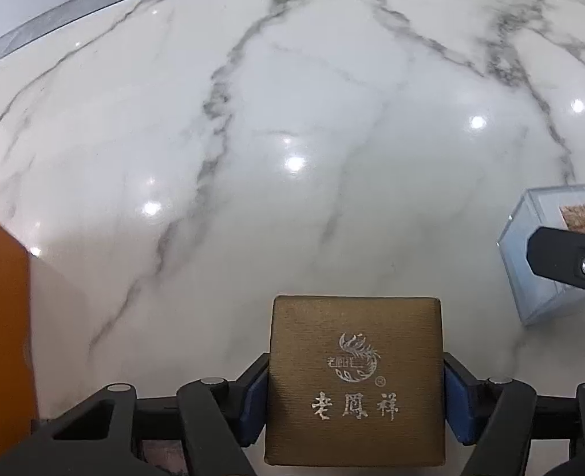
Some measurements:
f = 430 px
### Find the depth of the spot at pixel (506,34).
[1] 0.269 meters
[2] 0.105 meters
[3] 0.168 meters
[1] 0.269 meters

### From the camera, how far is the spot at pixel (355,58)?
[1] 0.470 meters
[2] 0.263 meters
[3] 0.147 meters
[2] 0.263 meters

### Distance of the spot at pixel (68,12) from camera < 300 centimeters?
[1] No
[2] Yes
[2] Yes

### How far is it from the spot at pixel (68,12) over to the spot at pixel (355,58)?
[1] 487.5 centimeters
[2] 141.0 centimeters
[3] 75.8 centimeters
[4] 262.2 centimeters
[2] 141.0 centimeters

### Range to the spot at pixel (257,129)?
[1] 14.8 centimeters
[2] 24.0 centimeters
[2] 24.0 centimeters

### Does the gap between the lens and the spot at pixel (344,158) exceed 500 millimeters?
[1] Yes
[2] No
[2] No

